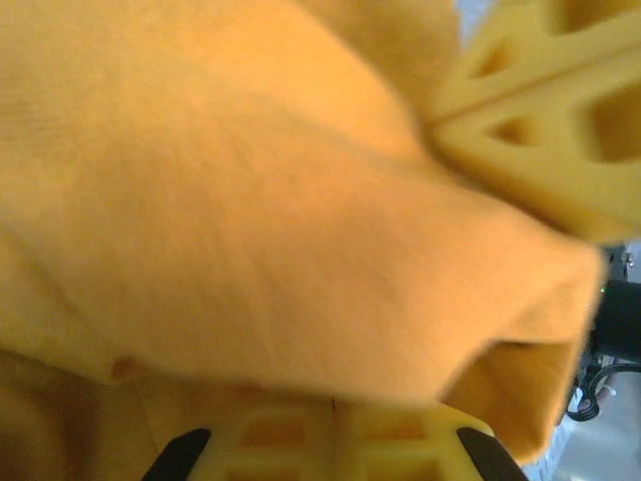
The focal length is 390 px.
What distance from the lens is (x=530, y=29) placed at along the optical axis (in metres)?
0.055

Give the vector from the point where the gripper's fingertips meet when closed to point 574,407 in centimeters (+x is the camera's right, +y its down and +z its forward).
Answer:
(20.8, 10.5, 23.4)

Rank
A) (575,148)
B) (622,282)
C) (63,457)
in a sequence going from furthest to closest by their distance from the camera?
(622,282)
(63,457)
(575,148)

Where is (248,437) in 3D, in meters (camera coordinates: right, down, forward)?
(-0.013, 0.034, 0.067)

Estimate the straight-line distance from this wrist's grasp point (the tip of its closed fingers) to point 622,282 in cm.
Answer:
33.0

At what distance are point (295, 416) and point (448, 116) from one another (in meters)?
0.058

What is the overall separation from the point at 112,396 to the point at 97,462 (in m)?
0.016

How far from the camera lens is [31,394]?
3.15 inches

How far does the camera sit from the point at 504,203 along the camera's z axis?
0.207 feet

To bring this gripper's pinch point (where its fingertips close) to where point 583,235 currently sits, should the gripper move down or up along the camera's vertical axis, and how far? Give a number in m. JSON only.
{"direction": "up", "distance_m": 0.036}

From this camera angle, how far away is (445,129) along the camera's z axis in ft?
0.212

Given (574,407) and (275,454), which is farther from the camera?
(574,407)

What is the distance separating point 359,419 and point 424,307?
0.023m

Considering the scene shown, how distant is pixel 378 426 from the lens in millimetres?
69

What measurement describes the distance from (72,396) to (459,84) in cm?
10.0

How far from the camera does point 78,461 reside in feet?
0.290

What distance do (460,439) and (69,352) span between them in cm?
6.7

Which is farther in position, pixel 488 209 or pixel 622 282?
pixel 622 282

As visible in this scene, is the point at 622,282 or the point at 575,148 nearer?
the point at 575,148

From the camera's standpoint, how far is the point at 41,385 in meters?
0.081

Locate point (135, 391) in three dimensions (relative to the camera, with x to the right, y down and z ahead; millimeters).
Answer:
(-45, 36, 93)

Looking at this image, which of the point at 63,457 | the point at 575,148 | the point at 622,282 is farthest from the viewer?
the point at 622,282

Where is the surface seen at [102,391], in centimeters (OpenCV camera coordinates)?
(-5.1, 3.4, 8.9)

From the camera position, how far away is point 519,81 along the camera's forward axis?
2.20 inches

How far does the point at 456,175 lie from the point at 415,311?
24mm

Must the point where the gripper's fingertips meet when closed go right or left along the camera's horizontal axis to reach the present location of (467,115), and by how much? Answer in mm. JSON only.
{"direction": "right", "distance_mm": 21}

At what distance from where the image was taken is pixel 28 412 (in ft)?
0.262
